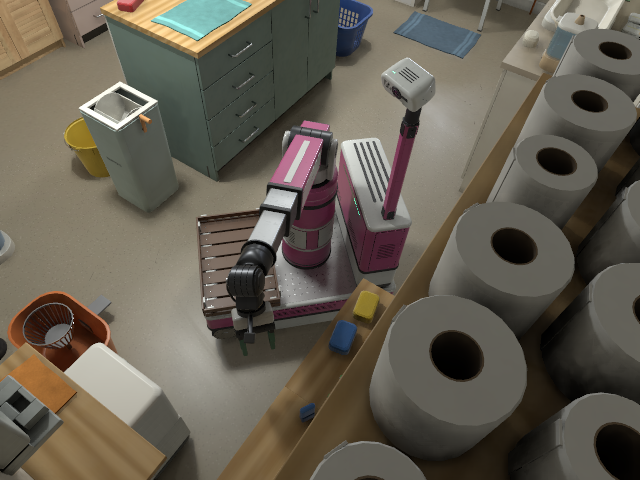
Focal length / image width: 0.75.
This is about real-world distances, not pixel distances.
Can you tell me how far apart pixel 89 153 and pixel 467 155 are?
88.14 inches

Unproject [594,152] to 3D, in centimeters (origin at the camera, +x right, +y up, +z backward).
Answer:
(30.7, 9.8, -54.2)

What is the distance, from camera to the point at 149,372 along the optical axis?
2155 millimetres

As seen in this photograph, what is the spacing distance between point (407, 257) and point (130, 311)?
1.425 meters

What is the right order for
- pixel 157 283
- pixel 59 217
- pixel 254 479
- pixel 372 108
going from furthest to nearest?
pixel 372 108 → pixel 59 217 → pixel 157 283 → pixel 254 479

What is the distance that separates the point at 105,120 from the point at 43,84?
59.51 inches

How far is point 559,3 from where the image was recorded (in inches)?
92.22

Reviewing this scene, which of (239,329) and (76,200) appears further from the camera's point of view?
(76,200)

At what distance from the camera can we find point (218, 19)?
2.302 metres

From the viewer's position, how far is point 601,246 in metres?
0.490

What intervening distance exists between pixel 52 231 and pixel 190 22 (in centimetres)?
131.3

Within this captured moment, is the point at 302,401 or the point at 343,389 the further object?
the point at 302,401

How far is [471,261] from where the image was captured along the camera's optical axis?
410 millimetres

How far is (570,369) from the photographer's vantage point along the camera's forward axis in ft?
1.392

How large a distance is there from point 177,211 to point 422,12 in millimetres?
2796

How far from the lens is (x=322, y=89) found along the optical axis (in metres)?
3.413

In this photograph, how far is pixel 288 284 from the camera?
85.25 inches

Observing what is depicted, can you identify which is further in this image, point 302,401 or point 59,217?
point 59,217

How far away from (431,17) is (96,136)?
2.951m

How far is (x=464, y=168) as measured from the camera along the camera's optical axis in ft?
9.021

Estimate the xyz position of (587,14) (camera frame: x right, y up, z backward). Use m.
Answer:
(1.327, 1.119, -2.402)

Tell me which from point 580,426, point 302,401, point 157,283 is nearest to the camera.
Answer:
point 580,426

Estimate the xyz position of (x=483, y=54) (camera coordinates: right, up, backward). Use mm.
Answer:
(1270, 1441, -3760)
